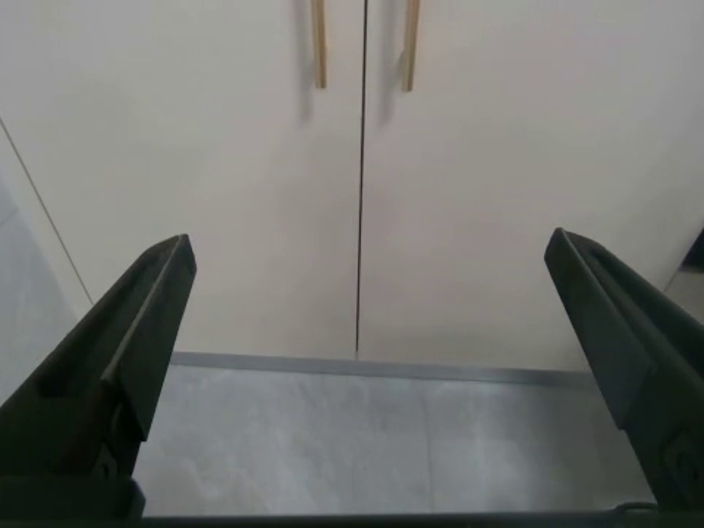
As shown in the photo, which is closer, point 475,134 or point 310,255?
point 475,134

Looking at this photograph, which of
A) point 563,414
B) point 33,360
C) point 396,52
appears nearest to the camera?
point 396,52

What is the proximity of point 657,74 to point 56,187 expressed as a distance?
644 mm

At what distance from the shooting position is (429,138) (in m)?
0.485

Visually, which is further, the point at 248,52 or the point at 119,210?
the point at 119,210

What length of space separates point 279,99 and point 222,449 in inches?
21.59

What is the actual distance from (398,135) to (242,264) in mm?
263

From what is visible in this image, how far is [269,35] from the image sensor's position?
42.5 cm

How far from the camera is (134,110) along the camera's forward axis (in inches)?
18.78

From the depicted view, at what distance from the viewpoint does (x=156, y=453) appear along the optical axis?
0.721m

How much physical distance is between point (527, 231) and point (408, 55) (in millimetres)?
256

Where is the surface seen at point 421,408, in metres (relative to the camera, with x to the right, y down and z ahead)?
(0.115, 0.246, 0.795)

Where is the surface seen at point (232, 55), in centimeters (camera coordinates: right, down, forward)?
(-11.3, -19.5, 43.8)

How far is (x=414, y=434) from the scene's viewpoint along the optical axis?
0.761 metres

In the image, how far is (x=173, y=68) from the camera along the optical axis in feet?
1.468

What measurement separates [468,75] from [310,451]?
1.913ft

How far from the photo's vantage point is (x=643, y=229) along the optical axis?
1.789 feet

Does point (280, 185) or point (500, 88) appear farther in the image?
point (280, 185)

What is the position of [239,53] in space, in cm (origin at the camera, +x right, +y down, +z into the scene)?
(-10.6, -19.6, 43.6)

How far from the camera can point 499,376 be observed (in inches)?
32.46

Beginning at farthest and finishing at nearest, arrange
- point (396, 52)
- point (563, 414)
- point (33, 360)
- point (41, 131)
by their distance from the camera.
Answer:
point (563, 414)
point (33, 360)
point (41, 131)
point (396, 52)

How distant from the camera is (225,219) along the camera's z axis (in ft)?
1.850

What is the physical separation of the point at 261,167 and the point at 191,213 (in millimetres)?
113
